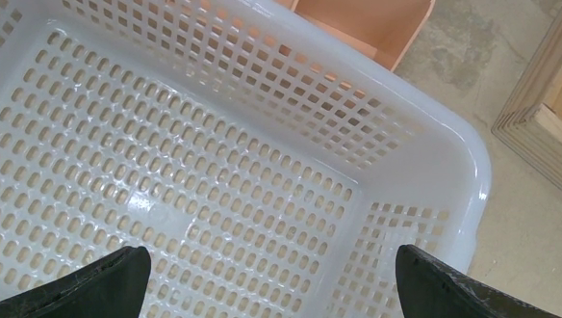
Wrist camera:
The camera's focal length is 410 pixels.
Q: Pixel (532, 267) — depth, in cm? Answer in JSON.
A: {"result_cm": 36.0}
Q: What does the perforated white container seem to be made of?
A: It seems to be made of smooth, shiny plastic.
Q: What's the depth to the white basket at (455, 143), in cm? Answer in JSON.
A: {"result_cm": 24.5}
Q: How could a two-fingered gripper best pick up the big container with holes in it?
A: Pinch its rim firmly between the fingers and lift slowly, keeping it level.
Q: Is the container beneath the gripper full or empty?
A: Empty
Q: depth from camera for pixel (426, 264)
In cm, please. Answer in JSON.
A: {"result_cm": 11.6}
